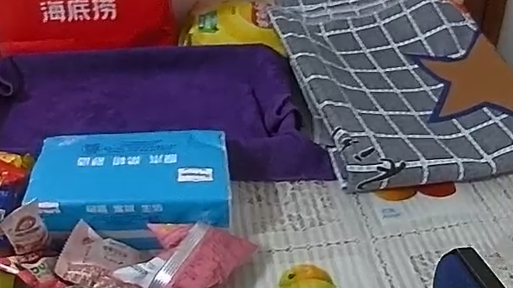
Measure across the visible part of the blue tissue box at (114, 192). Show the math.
True size ~ 15.3 cm
Edges: (25, 196), (229, 187)
Size in the image = sqrt((229 - 25)**2 + (196 - 187)**2) = 204 px
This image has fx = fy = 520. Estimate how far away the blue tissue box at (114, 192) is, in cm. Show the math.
Distance = focal length * true size / size in the image = 520 * 15.3 / 204 = 39.0 cm
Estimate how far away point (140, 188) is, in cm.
36.9
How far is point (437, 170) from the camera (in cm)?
42.6
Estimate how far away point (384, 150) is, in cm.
43.2
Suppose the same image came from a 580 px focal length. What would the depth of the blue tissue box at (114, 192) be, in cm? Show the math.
Distance = focal length * true size / size in the image = 580 * 15.3 / 204 = 43.5 cm
